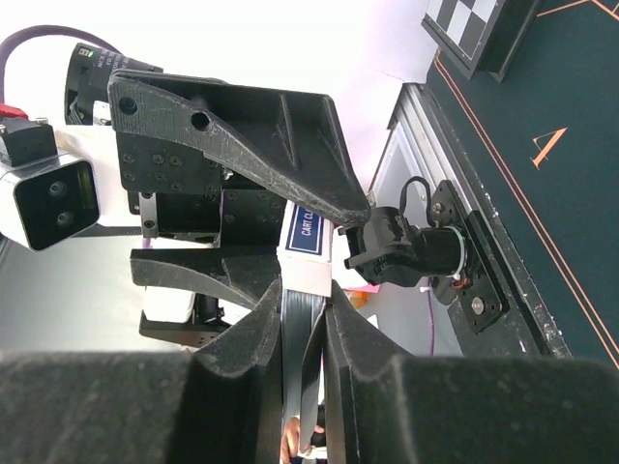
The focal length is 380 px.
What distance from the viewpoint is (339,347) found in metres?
0.081

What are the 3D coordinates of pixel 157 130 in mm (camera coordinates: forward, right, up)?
(164, -66, 46)

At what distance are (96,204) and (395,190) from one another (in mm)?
565

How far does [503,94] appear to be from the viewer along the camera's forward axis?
0.400m

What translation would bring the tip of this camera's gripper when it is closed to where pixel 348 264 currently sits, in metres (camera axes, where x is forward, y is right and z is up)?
(0.289, 0.046, -0.013)

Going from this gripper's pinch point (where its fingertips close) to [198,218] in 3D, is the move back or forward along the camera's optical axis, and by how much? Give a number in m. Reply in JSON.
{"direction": "forward", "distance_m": 0.077}

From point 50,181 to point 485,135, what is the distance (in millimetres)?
421

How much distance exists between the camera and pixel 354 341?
84 millimetres

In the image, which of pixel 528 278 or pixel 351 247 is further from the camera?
pixel 351 247

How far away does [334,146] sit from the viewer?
17.3 cm

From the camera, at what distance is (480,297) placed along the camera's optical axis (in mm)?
439

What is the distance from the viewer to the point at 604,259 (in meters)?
0.290

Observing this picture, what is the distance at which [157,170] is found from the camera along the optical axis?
0.195m

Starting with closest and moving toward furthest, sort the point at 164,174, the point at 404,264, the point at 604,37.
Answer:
the point at 164,174
the point at 604,37
the point at 404,264

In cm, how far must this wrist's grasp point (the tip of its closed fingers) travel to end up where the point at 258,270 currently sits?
7.1

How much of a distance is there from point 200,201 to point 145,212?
0.031 metres

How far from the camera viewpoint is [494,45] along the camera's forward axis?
37.5cm

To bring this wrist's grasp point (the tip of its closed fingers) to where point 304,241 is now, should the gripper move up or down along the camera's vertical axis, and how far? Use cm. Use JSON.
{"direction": "up", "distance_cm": 1.8}

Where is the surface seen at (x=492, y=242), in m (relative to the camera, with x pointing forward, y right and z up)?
(0.425, 0.206, -0.007)

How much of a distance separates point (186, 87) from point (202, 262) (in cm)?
9.2

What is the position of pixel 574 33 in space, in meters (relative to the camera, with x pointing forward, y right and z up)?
(0.313, 0.221, 0.169)

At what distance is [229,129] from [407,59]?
0.523 metres

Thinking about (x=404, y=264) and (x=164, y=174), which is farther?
(x=404, y=264)

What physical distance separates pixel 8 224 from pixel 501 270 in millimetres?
426

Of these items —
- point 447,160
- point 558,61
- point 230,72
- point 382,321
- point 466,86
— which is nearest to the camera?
point 558,61

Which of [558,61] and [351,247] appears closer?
[558,61]

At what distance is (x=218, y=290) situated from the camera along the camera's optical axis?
20.8 cm
